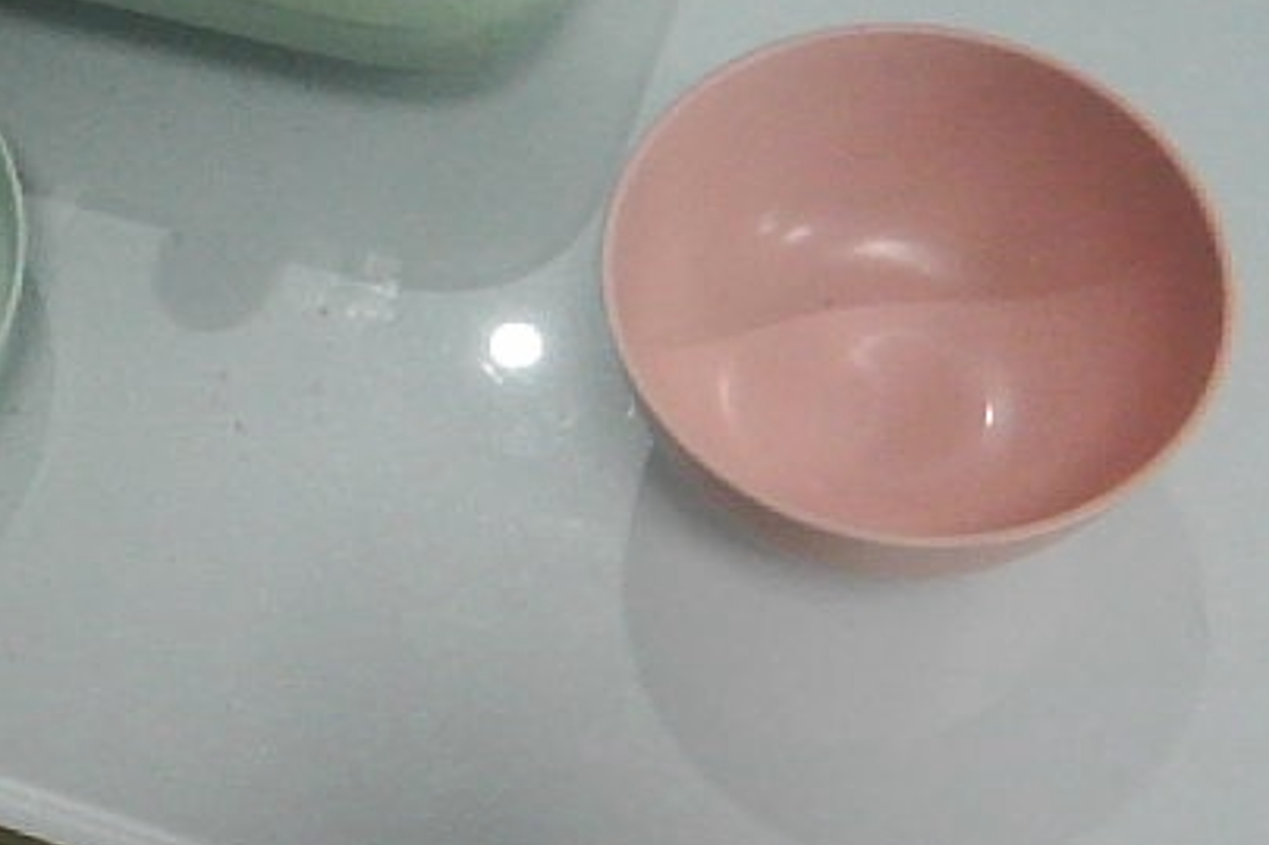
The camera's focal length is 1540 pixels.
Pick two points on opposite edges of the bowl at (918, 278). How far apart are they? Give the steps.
Actual size ≈ 13.3 cm
Opposite edges: (605, 269), (1226, 306)
Size in the image = √((1226 − 605)² + (306 − 269)²) = 622 px
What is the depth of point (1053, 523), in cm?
30.3
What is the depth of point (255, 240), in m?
0.403
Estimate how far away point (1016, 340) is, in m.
0.366
